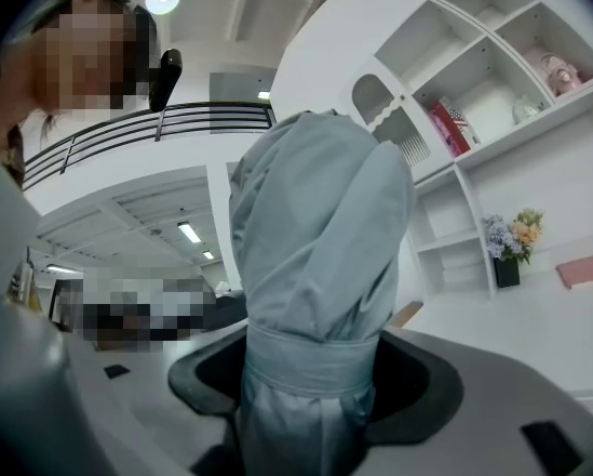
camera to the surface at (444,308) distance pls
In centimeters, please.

The depth of the surface at (444,308) is 44.4cm.

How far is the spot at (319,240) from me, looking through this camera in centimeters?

The picture puts the spot at (319,240) at a depth of 7.0cm.

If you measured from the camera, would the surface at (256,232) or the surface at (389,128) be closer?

In the comparison between the surface at (256,232) and the surface at (389,128), the closer to the camera is the surface at (256,232).

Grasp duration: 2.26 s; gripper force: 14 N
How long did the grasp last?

2.26 s

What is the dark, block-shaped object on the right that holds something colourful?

It is a black vase holding flowers.

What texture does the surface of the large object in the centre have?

It is smooth fabric with soft folds and creases running along it.

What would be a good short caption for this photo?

Gripper camera view in a white room with shelves

